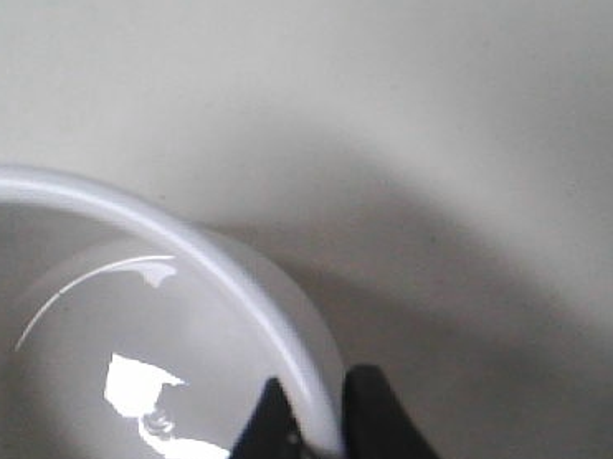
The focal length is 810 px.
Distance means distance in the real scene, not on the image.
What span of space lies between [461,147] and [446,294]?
35mm

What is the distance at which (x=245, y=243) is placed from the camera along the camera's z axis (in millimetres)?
195

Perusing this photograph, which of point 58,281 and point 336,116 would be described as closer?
point 58,281

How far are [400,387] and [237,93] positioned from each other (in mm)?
80

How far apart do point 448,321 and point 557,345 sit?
0.082 ft

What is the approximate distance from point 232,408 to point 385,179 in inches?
2.51

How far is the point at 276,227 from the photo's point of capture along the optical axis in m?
0.195

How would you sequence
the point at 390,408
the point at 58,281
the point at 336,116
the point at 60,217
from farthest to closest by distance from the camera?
the point at 336,116 > the point at 58,281 > the point at 60,217 > the point at 390,408

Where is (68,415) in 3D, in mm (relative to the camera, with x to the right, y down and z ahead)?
(-51, 40, 176)

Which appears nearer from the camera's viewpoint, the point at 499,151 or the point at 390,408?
the point at 390,408

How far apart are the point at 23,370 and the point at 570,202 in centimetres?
12.7

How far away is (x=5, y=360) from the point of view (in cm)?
17.5

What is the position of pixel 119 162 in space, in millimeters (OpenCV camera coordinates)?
(-46, -16, 201)

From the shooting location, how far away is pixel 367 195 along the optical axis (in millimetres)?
193

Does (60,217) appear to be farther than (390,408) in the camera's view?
Yes

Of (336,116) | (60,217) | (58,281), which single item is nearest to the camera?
(60,217)

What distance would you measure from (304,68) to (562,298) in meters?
0.081

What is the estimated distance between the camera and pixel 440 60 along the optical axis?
0.632 ft

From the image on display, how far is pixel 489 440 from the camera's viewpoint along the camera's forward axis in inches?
7.30

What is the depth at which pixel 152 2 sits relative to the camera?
0.664 ft

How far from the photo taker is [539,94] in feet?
0.621

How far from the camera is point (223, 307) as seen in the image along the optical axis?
6.77 inches

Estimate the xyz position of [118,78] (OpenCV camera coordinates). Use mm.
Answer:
(-47, -38, 202)
